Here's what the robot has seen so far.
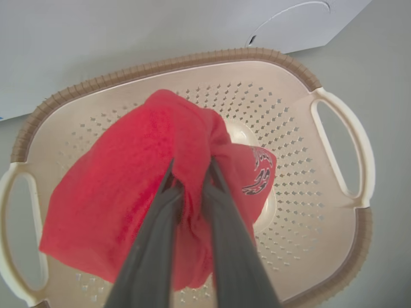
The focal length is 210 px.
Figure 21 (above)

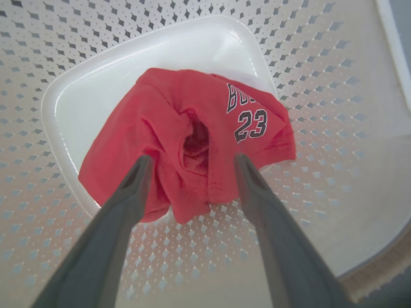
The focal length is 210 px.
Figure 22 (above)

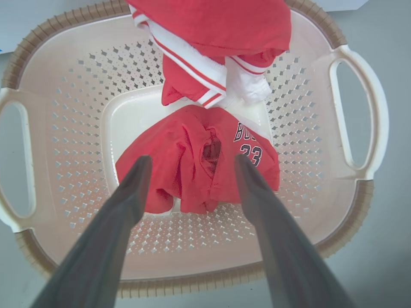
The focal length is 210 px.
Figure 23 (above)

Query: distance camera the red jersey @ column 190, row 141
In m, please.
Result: 0.219 m.
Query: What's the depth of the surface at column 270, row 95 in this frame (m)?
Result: 0.296 m.
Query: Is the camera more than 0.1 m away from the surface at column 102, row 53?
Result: Yes.
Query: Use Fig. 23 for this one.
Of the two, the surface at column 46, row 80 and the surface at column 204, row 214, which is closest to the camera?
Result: The surface at column 46, row 80.
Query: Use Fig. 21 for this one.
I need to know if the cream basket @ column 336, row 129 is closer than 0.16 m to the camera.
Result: No.
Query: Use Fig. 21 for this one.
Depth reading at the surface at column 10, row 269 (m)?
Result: 0.149 m.
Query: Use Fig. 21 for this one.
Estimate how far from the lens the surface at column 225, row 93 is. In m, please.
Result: 0.269 m.
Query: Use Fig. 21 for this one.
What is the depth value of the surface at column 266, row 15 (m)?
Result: 0.243 m.
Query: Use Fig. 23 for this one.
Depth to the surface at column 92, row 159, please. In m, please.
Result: 0.283 m.
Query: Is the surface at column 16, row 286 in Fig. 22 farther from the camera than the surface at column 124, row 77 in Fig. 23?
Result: No.
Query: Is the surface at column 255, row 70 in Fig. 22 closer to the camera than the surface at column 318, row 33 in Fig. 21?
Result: Yes.
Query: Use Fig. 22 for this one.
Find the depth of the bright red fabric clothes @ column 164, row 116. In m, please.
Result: 0.144 m.
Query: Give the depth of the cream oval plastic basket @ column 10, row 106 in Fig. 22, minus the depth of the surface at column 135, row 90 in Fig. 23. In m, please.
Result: -0.134 m.
